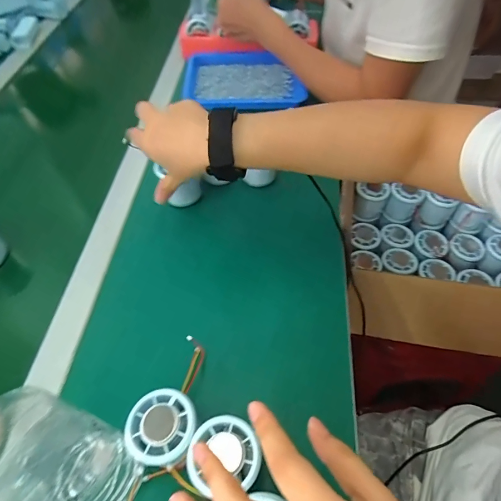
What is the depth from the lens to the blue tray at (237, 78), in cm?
68.9
